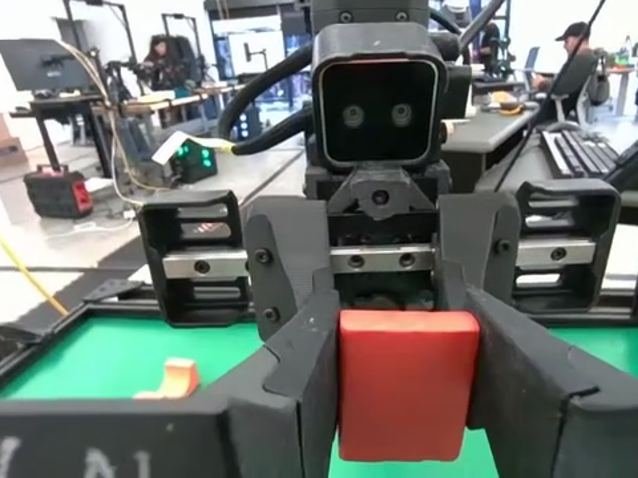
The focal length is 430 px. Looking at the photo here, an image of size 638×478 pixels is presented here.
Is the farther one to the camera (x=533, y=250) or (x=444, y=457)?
(x=533, y=250)

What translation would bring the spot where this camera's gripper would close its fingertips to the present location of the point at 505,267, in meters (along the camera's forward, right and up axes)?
(0.039, 0.046, 0.010)

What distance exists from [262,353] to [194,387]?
17.26 inches

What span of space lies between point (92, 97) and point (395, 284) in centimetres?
443.0

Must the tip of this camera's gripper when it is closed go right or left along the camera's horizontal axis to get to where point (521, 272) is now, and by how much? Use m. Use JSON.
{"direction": "right", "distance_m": 0.063}

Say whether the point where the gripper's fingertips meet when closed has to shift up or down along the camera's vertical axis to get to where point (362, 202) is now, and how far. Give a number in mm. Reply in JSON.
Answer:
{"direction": "up", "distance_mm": 35}

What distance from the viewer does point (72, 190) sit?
3765 millimetres

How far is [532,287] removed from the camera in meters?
0.174

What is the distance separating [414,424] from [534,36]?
191.92 inches

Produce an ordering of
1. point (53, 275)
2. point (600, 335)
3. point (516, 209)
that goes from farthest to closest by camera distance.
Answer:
1. point (53, 275)
2. point (600, 335)
3. point (516, 209)

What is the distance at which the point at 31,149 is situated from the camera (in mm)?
4357

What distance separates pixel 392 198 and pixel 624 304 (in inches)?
19.11

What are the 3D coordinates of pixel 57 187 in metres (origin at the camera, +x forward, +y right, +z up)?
(3.791, -2.167, 0.426)

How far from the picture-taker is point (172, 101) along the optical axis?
4508 mm

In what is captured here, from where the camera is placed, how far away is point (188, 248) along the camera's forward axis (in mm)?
179

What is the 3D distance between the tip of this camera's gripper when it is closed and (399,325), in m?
0.021

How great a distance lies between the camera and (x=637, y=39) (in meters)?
3.918

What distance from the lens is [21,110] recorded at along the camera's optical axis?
367.7 centimetres

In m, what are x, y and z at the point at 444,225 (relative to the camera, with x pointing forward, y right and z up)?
(0.149, 0.045, 0.005)

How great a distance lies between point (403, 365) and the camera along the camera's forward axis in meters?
0.089

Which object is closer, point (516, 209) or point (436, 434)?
point (436, 434)

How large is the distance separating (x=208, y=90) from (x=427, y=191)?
5161 mm

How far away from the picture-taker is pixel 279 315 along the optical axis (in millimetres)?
155

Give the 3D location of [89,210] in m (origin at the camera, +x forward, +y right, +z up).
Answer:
(3.899, -1.966, 0.246)

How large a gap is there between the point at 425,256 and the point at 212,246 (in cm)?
8.7

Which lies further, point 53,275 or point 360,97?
point 53,275

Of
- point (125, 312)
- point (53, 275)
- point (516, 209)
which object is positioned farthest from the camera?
point (53, 275)
